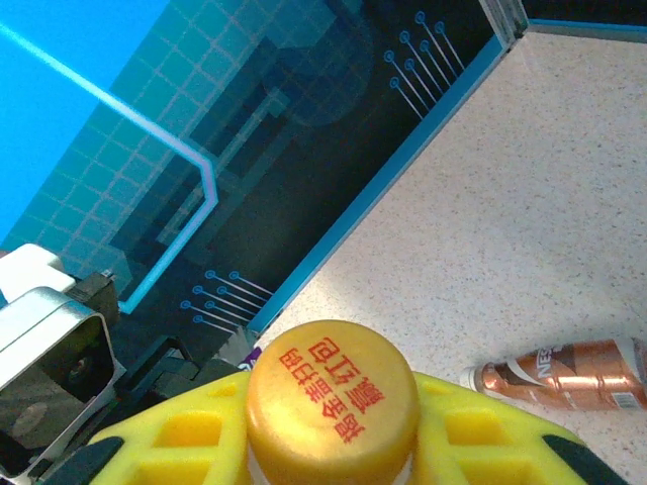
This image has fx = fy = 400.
Can you tell how far the spot at pixel x=123, y=185 is from the camera? 21.9 inches.
So how far is the spot at pixel x=126, y=343 from the spot at pixel x=400, y=307? 18.9 inches.
Which one is closer to the lens, the spot at pixel x=530, y=271 or the spot at pixel x=319, y=335, in this image? The spot at pixel x=319, y=335.
What is the distance between the camera and the spot at pixel x=126, y=343? 27.0 inches.
Which of the spot at pixel x=471, y=297 or the spot at pixel x=560, y=351 is the shorter distance from the camera? The spot at pixel x=560, y=351.
